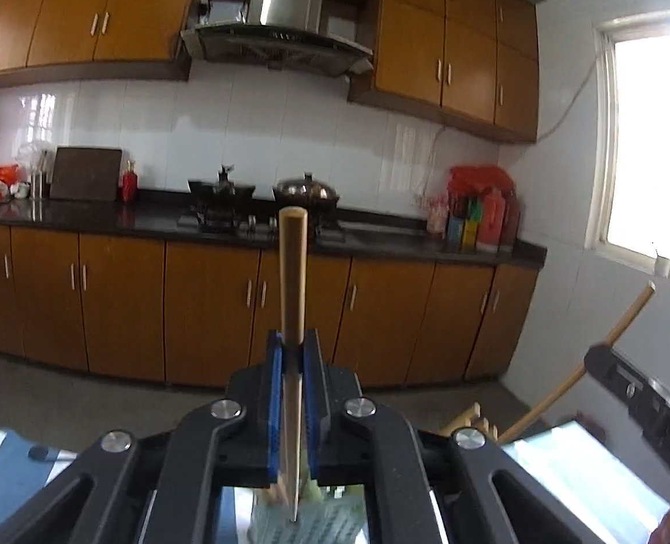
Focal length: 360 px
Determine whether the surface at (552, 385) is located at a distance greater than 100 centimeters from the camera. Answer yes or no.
yes
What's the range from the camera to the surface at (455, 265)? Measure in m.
Maybe 1.618 meters.
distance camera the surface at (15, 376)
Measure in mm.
Roughly 1111 millimeters.
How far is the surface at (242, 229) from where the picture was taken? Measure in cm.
That's 141.8 centimeters.
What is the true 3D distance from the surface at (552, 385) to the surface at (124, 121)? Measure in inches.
Around 106.8 inches, point to point.
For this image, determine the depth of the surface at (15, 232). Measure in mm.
Around 1032 millimeters.
